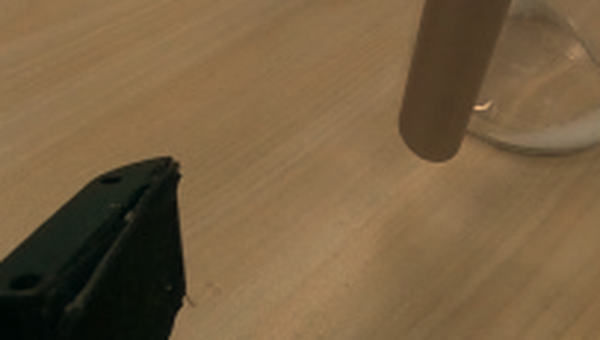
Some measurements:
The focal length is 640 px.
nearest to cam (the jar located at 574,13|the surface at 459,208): jar located at 574,13
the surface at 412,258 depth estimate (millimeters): 167
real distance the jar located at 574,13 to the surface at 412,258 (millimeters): 75
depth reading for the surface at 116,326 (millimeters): 78
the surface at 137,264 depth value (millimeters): 84
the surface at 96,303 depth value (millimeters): 73
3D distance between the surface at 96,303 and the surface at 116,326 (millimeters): 7
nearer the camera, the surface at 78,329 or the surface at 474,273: surface at 78,329
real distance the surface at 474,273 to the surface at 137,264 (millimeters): 105
